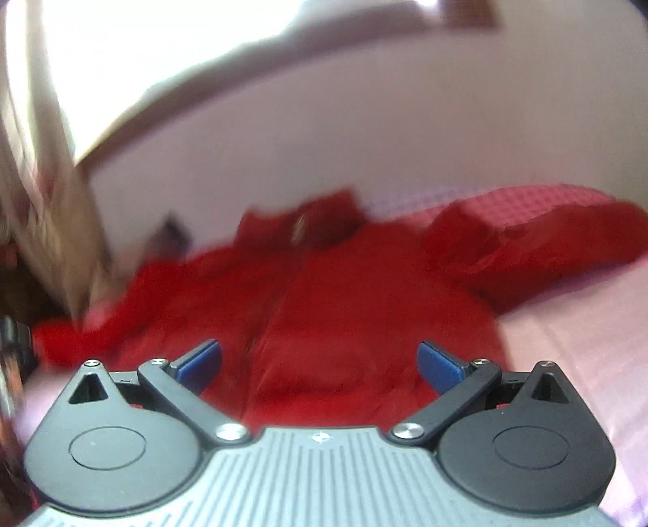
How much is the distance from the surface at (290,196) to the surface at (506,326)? Somewhere around 47.3cm.
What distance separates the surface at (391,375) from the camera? Maybe 22.3cm.
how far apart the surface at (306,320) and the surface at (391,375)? I get 13.1cm.
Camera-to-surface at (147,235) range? It's roughly 70.5cm from the lens.
